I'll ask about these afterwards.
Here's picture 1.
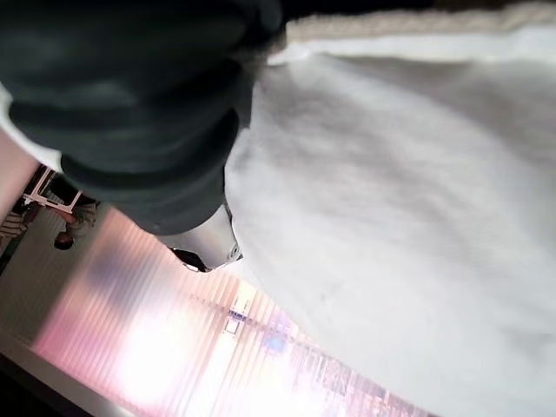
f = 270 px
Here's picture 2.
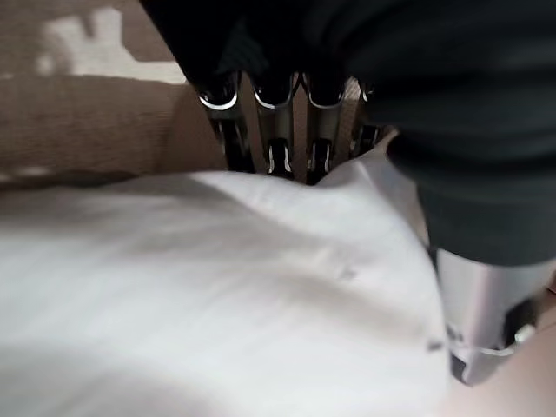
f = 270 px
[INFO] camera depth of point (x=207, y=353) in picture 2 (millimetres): 98
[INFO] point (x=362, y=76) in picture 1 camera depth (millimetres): 72
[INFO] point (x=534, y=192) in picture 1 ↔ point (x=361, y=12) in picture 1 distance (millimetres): 59
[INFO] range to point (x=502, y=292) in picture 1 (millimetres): 87
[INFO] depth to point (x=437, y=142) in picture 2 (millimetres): 69
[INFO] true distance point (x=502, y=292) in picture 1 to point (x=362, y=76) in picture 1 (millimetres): 80
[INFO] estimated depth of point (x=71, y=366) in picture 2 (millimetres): 92
